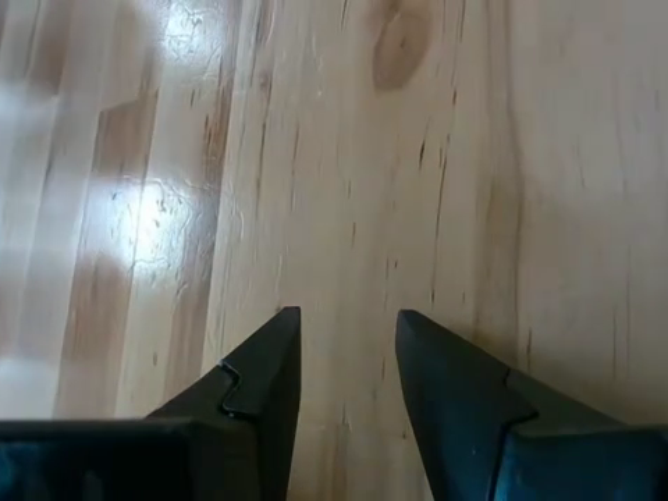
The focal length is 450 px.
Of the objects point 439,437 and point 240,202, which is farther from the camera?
point 240,202

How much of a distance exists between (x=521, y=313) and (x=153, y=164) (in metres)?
0.144

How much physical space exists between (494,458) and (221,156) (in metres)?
0.128

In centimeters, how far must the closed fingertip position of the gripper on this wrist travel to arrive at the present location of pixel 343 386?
1.6

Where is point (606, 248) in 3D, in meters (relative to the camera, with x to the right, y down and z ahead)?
(0.054, 0.000, 0.091)

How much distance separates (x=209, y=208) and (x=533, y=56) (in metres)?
0.107

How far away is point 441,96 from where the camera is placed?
0.114 meters

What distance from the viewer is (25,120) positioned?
0.243 meters

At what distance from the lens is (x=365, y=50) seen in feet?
0.422

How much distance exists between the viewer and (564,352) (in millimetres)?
92

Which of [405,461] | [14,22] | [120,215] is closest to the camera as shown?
[405,461]

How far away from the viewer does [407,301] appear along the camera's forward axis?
0.111 meters

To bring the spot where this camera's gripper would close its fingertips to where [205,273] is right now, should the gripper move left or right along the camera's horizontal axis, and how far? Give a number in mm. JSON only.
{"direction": "left", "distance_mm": 49}

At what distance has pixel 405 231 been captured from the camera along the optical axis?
0.114 m

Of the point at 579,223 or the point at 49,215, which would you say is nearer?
the point at 579,223

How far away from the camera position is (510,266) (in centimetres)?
10.0

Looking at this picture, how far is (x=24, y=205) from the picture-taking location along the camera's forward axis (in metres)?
0.227

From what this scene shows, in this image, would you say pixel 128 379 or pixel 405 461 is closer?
pixel 405 461

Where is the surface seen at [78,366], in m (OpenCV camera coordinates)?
(-0.105, 0.048, 0.179)

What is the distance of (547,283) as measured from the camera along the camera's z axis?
9.6 centimetres

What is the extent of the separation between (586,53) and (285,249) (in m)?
0.087

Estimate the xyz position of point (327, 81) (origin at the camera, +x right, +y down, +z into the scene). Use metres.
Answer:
(-0.002, -0.050, 0.134)

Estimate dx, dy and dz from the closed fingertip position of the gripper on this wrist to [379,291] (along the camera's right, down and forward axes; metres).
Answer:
(0.006, -0.010, 0.005)

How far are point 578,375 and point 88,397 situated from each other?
17.0 cm

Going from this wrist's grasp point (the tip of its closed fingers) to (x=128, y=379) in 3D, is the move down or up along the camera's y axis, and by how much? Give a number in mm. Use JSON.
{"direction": "down", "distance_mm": 27}

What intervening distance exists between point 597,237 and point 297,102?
0.298 ft

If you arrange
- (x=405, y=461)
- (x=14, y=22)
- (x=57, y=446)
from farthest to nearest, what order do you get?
(x=14, y=22)
(x=405, y=461)
(x=57, y=446)
